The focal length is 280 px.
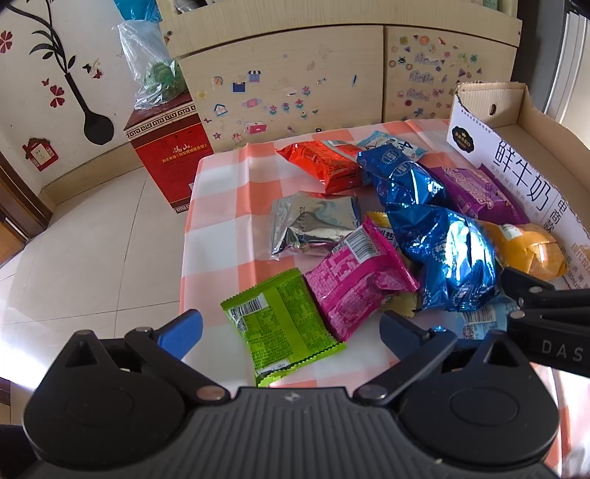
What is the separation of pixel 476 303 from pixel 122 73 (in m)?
0.973

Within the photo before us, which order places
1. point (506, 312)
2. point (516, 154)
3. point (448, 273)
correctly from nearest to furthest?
point (448, 273) → point (506, 312) → point (516, 154)

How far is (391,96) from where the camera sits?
344 millimetres

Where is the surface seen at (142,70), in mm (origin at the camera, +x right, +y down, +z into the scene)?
(-329, -389, 445)

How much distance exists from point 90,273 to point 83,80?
622mm

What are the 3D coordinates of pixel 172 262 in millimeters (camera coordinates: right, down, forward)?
(-293, 35, 627)

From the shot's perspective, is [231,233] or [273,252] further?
[231,233]

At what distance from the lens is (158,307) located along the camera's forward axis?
565 millimetres

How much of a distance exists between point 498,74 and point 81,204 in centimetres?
133.2

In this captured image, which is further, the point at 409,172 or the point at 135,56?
the point at 135,56

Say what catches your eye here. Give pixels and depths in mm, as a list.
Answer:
- green packet (280, 325): 199 mm
- stickered cabinet (295, 88): 325 mm

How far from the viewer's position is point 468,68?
0.295 meters

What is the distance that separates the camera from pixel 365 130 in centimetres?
36.6

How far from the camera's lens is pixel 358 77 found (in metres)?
0.317

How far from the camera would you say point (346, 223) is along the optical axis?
0.229 meters

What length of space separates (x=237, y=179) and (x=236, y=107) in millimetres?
109

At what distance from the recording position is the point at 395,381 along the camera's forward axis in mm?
63

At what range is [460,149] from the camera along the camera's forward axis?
29.3 centimetres
